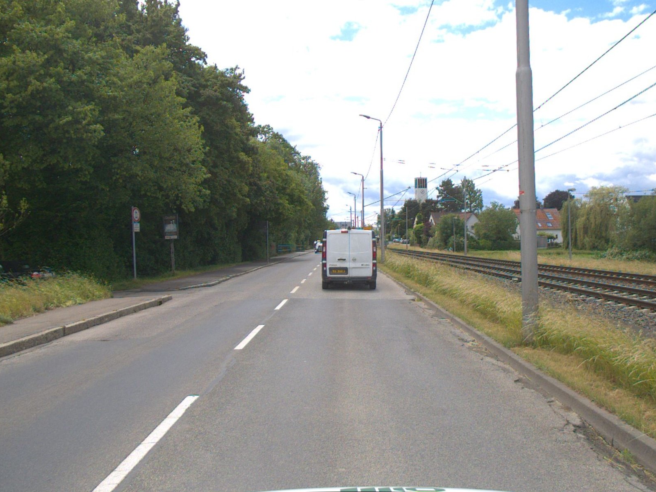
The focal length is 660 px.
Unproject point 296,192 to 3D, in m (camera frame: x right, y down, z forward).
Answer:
(-2.84, -4.65, 60.05)

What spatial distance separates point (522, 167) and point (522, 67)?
136 cm

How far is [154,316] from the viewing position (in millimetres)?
15843

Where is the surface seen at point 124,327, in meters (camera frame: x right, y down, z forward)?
(-4.17, 1.59, 13.78)

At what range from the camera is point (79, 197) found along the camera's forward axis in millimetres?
29695

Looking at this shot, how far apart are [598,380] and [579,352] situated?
1.64m

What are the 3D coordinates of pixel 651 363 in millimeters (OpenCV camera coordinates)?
(2895, 1002, 5807)

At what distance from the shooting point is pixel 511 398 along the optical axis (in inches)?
264

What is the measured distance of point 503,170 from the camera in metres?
41.6

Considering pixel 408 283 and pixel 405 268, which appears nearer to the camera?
pixel 408 283

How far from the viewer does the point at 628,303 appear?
52.5 feet

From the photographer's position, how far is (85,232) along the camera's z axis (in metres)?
28.4

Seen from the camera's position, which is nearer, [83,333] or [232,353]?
[232,353]

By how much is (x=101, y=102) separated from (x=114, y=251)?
8.14m

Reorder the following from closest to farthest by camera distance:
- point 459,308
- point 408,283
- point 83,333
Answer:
point 83,333, point 459,308, point 408,283

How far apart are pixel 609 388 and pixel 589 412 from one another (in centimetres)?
48

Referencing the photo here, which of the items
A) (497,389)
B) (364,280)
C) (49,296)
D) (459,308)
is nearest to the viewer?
(497,389)

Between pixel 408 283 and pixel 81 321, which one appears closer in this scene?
pixel 81 321

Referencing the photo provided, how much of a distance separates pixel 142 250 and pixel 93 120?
12.5 m

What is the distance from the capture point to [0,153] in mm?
24137

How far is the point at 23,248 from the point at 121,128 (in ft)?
21.3

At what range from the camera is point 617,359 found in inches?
255

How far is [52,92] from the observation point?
22.8m
